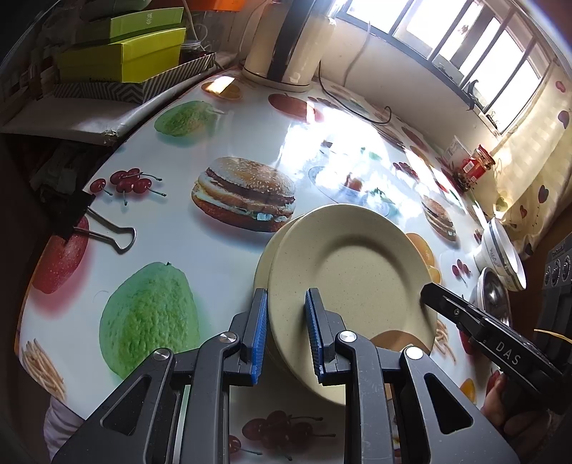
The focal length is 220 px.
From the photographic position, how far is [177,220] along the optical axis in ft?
0.522

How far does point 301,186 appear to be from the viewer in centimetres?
21.8

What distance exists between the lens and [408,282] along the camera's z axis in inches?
6.21

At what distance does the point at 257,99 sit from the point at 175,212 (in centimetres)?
23.9

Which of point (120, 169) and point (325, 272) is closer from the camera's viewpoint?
point (325, 272)

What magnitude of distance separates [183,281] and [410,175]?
370mm

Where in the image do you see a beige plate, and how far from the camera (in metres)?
(350,271), 0.148 metres

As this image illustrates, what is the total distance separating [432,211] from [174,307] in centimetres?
36.5

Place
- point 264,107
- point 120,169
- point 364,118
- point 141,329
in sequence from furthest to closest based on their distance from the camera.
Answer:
point 364,118 → point 264,107 → point 120,169 → point 141,329

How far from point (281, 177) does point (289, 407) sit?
0.663 ft

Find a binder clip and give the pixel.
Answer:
(89,225)

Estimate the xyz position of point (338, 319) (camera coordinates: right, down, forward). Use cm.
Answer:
(2.4, 3.6, 9.2)

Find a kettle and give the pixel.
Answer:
(286,43)

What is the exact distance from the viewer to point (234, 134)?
0.753ft

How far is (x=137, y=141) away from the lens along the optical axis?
0.602ft

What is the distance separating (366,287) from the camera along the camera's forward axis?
14.7 centimetres

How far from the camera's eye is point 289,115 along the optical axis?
0.289m

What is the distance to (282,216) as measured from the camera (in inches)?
7.56

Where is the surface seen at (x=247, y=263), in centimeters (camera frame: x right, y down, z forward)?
(-2.7, 1.8, 16.1)

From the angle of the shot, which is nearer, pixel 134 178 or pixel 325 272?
pixel 325 272
